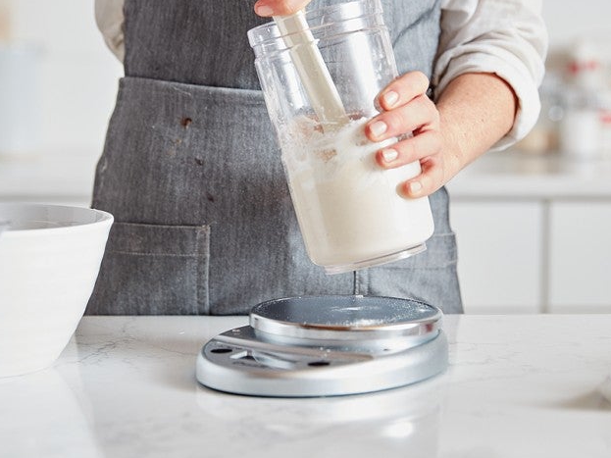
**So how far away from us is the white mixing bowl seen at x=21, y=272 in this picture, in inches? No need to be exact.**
The white mixing bowl seen at x=21, y=272 sits about 50 inches away.

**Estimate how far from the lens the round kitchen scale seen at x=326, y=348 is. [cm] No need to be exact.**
Maybe 128 centimeters.

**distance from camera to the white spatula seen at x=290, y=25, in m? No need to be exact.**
Approximately 1.39 meters.

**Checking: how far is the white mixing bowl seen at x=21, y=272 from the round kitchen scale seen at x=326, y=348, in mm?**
242 millimeters

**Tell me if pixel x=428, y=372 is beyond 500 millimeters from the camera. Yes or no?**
Yes.

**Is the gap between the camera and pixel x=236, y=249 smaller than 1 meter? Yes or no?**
No.

